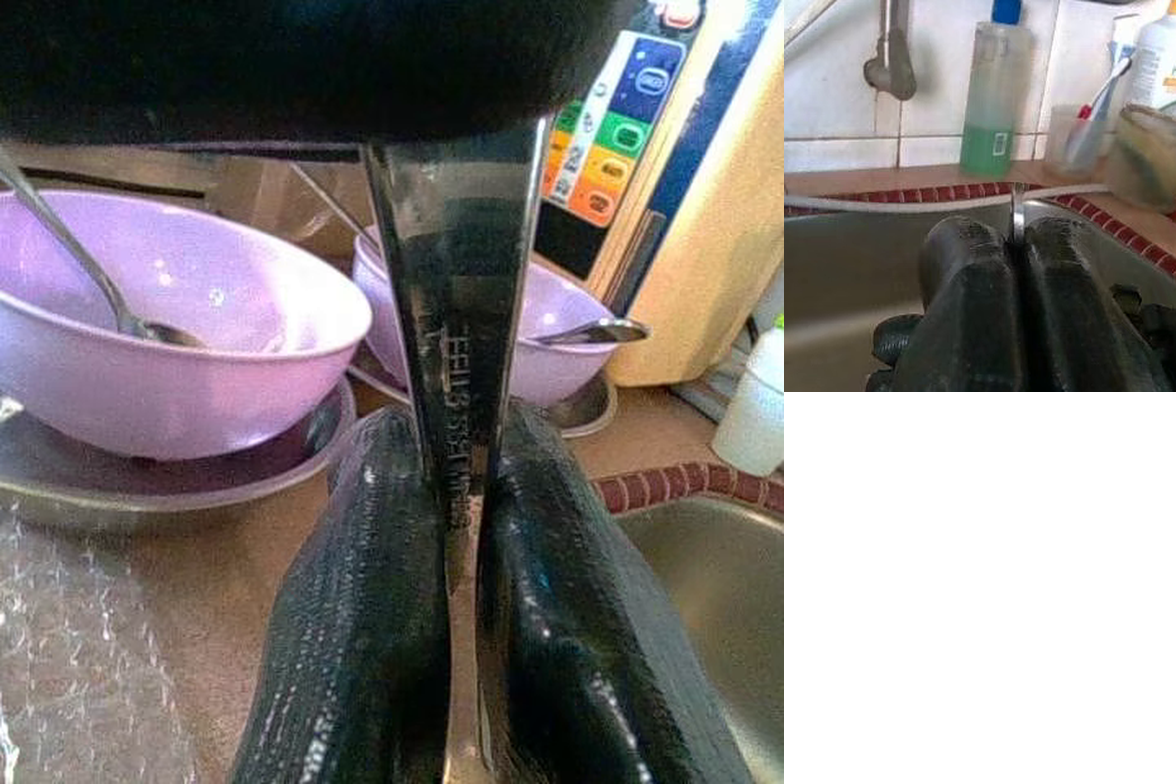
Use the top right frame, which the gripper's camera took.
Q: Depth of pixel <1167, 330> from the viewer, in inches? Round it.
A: 6 in
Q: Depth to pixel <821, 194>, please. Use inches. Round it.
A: 20 in
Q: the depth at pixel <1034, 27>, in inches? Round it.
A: 25 in
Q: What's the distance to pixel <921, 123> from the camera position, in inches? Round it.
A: 24 in
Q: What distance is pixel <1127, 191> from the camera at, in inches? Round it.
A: 23 in
